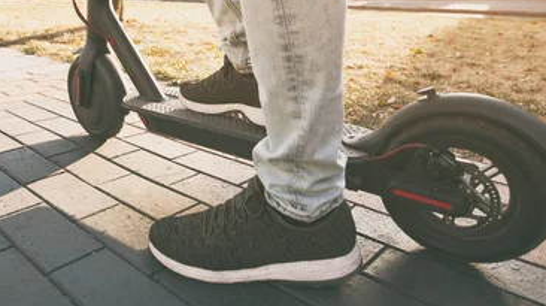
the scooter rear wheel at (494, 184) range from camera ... 719 mm
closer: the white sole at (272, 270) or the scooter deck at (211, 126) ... The white sole
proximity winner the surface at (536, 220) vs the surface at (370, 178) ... The surface at (536, 220)
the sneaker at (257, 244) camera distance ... 689 mm
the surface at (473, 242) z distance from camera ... 731 mm
